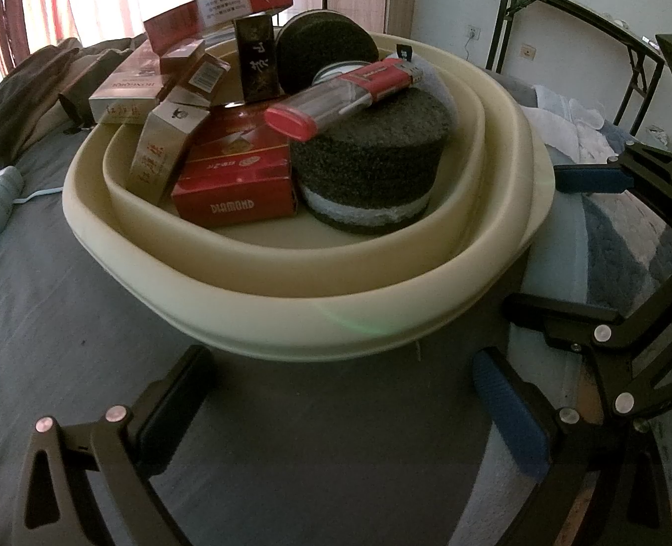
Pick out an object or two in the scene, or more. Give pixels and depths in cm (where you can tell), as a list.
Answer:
- cream basin [306, 314]: 7.9 cm
- red lighter [346, 98]: 10.3 cm
- grey bed [73, 333]

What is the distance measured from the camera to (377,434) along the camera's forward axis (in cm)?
10.9

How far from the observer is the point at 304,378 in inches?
4.80

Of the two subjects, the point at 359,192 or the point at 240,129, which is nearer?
the point at 359,192

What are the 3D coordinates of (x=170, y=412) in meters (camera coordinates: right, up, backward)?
(-0.054, -0.046, -0.081)

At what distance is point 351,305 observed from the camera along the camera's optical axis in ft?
0.259

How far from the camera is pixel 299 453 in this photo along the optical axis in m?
0.104

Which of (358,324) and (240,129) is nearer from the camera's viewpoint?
(358,324)

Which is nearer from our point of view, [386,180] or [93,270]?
[386,180]

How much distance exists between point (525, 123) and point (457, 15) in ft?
5.319

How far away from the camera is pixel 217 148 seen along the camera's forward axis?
0.453ft

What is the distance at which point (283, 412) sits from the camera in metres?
0.113

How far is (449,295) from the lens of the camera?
84 millimetres

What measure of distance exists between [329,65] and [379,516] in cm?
22.3

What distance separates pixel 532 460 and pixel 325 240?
11.7 centimetres

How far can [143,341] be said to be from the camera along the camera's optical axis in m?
0.127

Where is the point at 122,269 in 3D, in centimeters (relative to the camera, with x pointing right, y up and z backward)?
(-7.6, 0.1, -8.9)

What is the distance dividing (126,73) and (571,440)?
266mm
